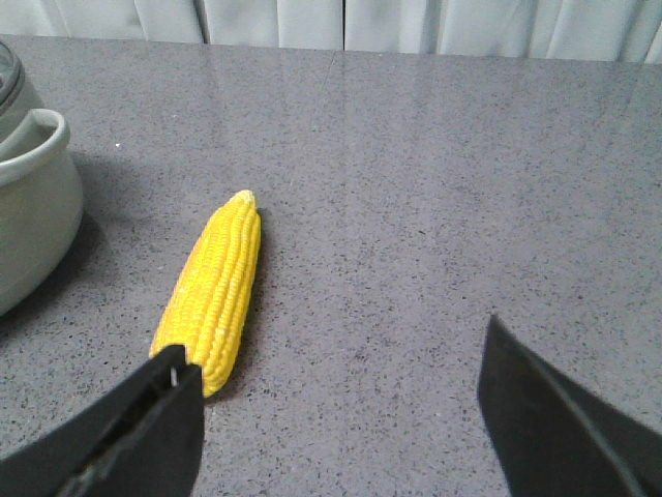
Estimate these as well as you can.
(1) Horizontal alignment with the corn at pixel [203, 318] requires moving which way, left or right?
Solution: left
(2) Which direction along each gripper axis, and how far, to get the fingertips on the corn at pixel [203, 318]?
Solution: 7.9 cm left, 8.2 cm down and 17.0 cm forward
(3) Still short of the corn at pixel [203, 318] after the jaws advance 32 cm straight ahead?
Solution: No
